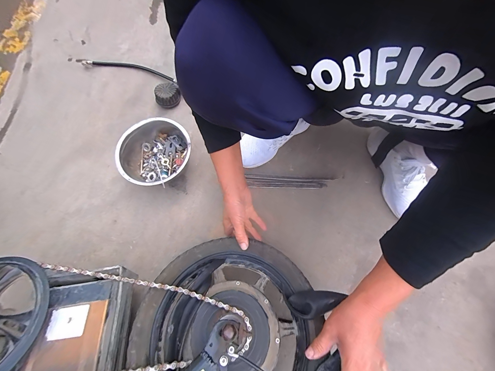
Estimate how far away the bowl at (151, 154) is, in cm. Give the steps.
Endpoints: (114, 152), (190, 152)
Physical size ~ 20.4 cm
Size in pixels = 190 - 114 = 76 px
Focal length ~ 210 px
Depth = focal length * physical size / size in pixels = 210 * 20.4 / 76 = 56.4 cm
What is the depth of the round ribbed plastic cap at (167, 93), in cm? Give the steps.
Endpoints: (154, 95), (181, 95)
Physical size ~ 8.3 cm
Size in pixels = 181 - 154 = 27 px
Depth = focal length * physical size / size in pixels = 210 * 8.3 / 27 = 64.6 cm
